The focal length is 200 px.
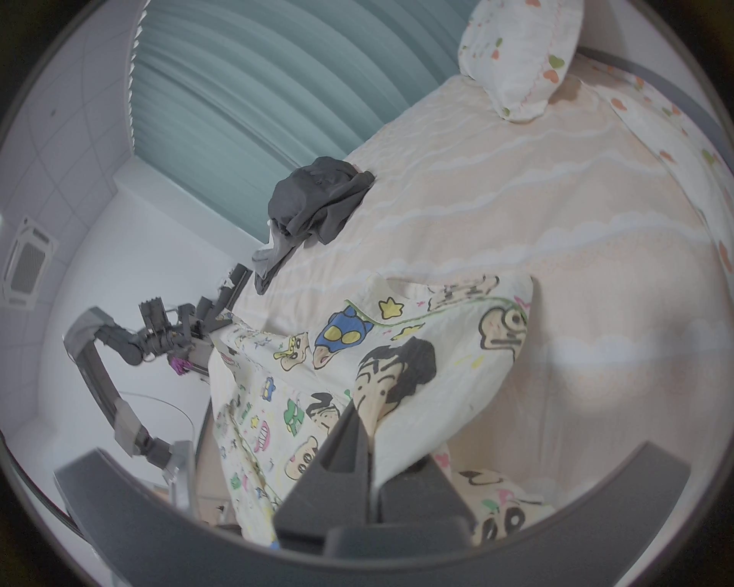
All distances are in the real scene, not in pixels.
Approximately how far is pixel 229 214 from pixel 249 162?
1.09 meters

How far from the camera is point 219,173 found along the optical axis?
1.57 m

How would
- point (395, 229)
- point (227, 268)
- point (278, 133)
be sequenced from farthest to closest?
point (227, 268), point (278, 133), point (395, 229)

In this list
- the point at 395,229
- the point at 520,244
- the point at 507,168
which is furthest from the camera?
the point at 395,229

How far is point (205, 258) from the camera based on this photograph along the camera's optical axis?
2.18 m

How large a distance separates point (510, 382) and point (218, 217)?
3174mm

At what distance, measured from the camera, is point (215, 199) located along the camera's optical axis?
1.96 meters

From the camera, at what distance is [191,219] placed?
1975 millimetres

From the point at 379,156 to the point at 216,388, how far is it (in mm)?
998

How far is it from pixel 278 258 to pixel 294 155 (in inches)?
49.87

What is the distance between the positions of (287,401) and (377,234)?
0.820ft

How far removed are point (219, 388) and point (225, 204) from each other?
7.831ft

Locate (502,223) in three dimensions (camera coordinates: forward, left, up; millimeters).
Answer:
(140, -113, 59)

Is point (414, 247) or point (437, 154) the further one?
point (437, 154)

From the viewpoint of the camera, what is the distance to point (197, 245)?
2087 millimetres

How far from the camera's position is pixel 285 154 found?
1.34m

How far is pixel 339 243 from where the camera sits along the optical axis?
13.78 inches

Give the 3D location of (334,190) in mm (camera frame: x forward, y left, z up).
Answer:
(374, 66, 211)

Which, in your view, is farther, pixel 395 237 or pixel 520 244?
pixel 395 237

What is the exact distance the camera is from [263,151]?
1304 mm

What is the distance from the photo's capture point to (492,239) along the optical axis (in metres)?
0.14

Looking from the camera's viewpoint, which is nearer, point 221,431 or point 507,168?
point 507,168

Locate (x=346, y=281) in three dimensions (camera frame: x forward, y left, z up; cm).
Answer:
(26.8, 2.8, 1.8)
